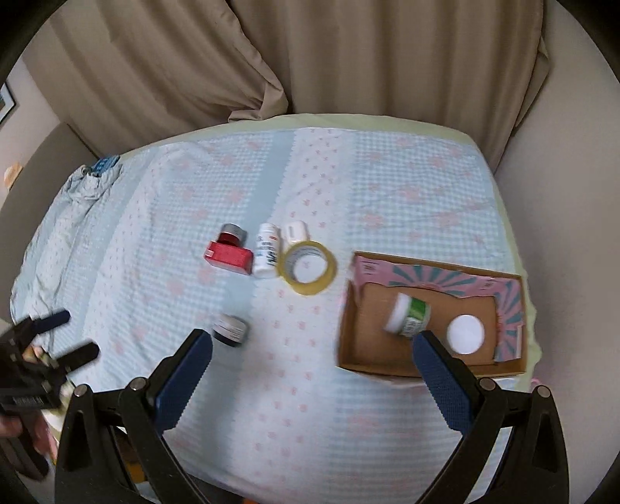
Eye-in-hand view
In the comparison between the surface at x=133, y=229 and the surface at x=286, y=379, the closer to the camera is the surface at x=286, y=379.
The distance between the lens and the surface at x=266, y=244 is 448 mm.
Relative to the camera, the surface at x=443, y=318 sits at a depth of 375 mm.
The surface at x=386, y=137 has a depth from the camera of 575 mm.
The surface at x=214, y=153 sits 650 mm from the camera.
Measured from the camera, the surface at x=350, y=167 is 550 mm away.
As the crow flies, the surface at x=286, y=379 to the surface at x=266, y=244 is 251 mm.
